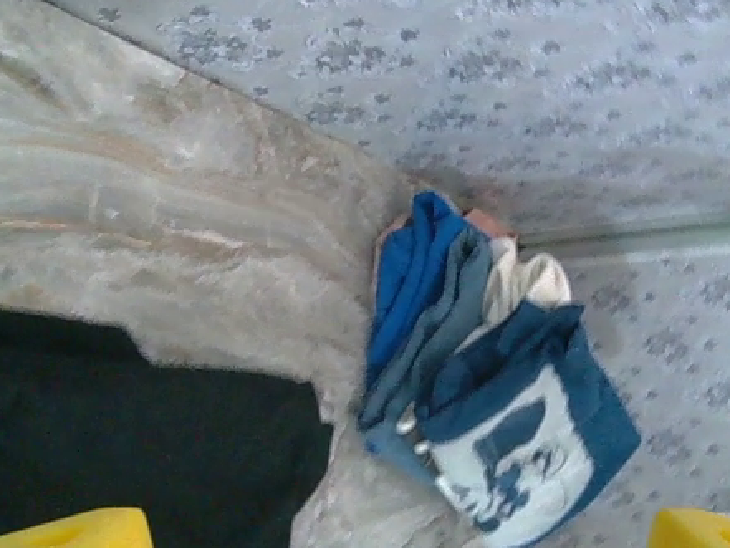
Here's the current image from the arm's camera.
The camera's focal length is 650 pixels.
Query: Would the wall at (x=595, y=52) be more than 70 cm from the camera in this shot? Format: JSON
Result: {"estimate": false}
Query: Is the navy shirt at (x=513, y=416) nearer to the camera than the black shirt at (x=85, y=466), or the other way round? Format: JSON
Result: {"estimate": "black shirt"}
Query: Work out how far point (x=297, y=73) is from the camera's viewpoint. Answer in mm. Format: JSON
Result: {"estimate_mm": 444}
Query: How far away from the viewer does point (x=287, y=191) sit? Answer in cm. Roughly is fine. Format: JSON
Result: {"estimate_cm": 51}
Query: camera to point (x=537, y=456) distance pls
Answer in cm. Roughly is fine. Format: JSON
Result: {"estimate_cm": 56}
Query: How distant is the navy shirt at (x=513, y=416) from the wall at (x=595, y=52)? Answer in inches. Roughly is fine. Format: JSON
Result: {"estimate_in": 11}
